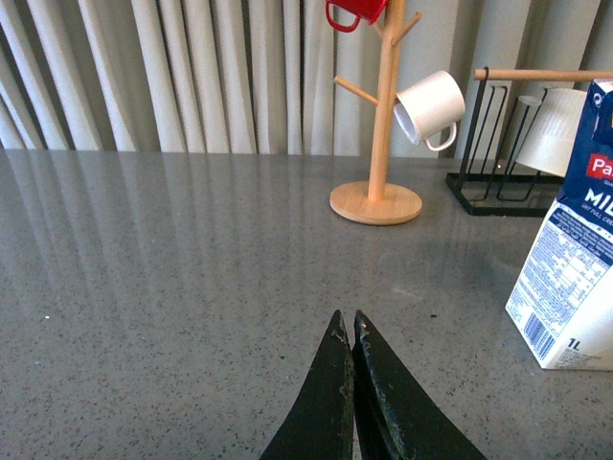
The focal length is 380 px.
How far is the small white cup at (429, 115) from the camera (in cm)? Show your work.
Real size ≈ 8.7 cm
Edges: (401, 130), (464, 98)
Size in the image = sqrt((464 - 401)^2 + (130 - 98)^2) = 71 px
Distance = focal length * real size / size in the image = 380 * 8.7 / 71 = 46.6 cm
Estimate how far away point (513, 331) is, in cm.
31.9
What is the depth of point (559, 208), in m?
0.289
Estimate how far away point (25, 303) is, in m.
0.345
